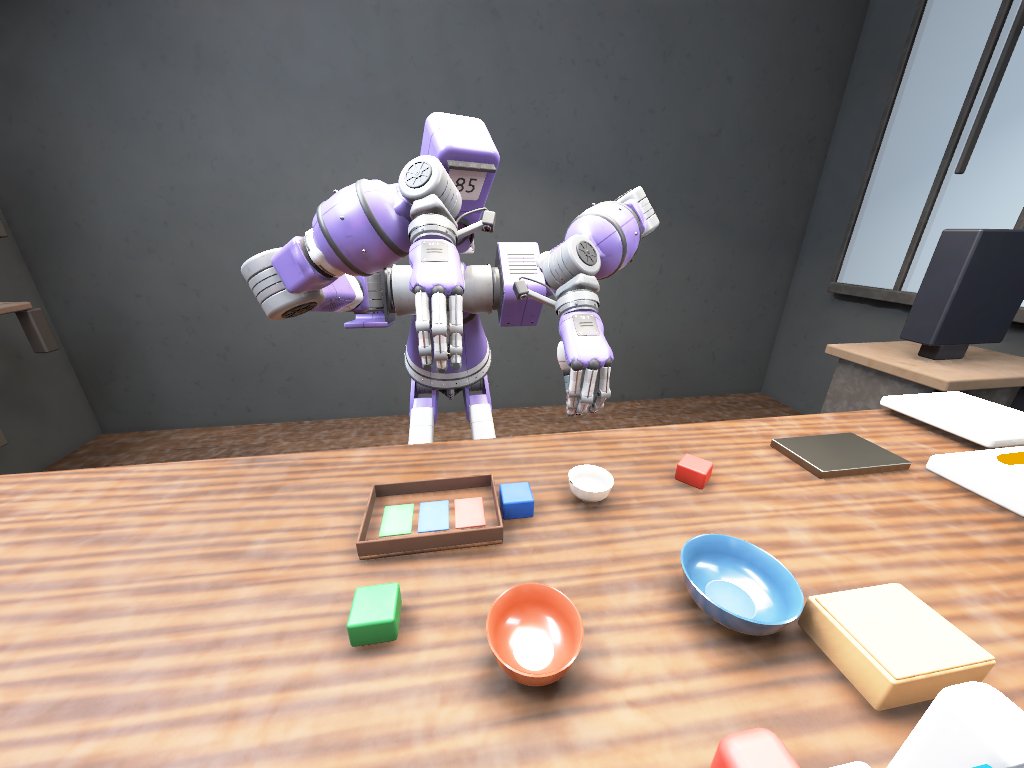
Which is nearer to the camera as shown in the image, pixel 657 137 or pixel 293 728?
pixel 293 728

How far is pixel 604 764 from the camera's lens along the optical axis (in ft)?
1.059

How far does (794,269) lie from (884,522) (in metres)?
2.656

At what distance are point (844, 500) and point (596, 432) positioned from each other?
440 millimetres

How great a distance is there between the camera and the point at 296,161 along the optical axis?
194.3cm

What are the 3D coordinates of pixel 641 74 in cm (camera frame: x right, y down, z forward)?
(70.1, -167.6, 204.7)

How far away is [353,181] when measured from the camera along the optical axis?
6.613 ft

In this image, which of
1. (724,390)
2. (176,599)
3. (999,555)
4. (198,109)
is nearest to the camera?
(176,599)

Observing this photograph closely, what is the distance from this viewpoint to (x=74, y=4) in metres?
1.614

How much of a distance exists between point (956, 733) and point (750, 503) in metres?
0.498

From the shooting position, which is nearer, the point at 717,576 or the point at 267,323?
the point at 717,576

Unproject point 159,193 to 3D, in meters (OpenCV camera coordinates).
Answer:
(-1.773, -0.958, 1.901)

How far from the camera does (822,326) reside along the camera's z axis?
2459mm

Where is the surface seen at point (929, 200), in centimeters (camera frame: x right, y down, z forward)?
(201.9, -88.8, 182.8)

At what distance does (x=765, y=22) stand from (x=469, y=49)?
1.622 meters

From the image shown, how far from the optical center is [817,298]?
2482 mm

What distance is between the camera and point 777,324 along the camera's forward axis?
2.772 m

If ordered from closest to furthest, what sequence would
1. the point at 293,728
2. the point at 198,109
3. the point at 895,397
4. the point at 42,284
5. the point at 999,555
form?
the point at 293,728 → the point at 999,555 → the point at 895,397 → the point at 198,109 → the point at 42,284

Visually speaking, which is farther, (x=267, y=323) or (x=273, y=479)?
(x=267, y=323)

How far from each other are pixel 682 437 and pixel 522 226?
177.7 centimetres

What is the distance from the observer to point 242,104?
5.988 feet

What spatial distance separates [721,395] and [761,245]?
1087mm

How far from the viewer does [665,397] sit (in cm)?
285.2
